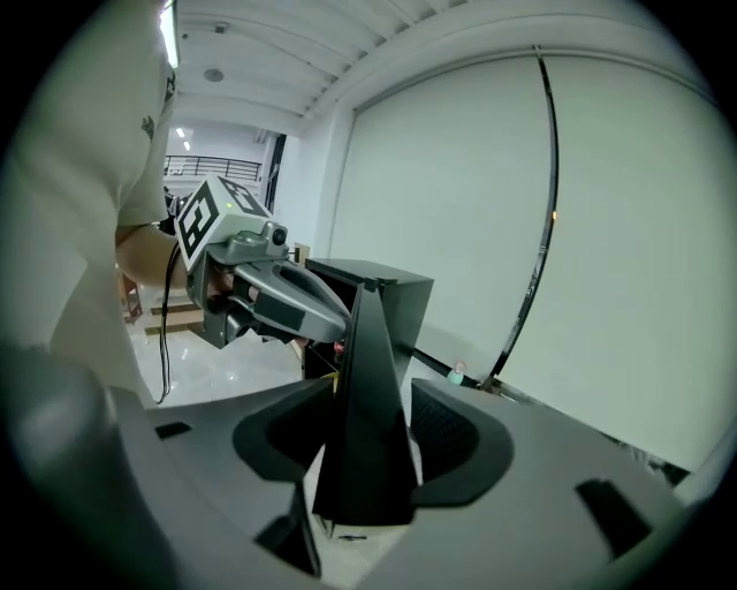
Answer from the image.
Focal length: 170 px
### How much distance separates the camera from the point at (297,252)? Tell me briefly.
The point at (297,252) sits 188.5 centimetres from the camera.

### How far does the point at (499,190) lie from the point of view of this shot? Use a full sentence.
The distance between the lens and the point at (499,190) is 68.7 centimetres.

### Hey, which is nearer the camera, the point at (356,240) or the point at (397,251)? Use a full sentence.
Between the point at (356,240) and the point at (397,251), the one that comes first in depth is the point at (397,251).

